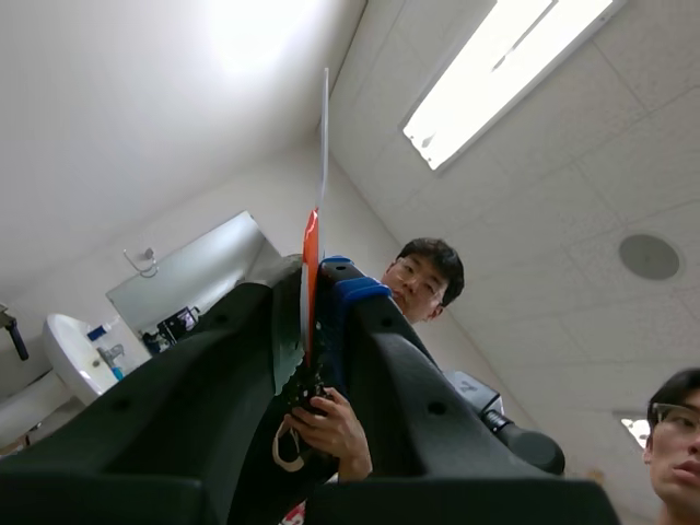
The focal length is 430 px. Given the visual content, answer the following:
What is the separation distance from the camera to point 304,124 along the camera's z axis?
8.061 ft

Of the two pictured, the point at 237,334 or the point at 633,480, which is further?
the point at 633,480

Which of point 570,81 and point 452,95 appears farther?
point 452,95

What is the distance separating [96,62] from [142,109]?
0.977ft

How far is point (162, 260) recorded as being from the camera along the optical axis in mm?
2338

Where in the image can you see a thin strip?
[312, 246]

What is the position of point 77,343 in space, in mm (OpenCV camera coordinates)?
(-1302, 391, 1968)

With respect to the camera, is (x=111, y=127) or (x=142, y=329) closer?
(x=111, y=127)

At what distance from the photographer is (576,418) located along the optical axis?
236.2 centimetres

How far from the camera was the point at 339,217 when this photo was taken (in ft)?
8.88

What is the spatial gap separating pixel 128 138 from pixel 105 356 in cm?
117.9

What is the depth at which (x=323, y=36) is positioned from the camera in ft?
5.96

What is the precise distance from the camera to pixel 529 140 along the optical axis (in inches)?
62.16

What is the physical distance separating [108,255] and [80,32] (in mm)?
1435

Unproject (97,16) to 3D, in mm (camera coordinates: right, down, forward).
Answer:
(-691, -649, 1125)

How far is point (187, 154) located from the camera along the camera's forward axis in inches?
78.50

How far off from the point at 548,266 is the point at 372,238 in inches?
45.92

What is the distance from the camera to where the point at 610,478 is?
2446 mm
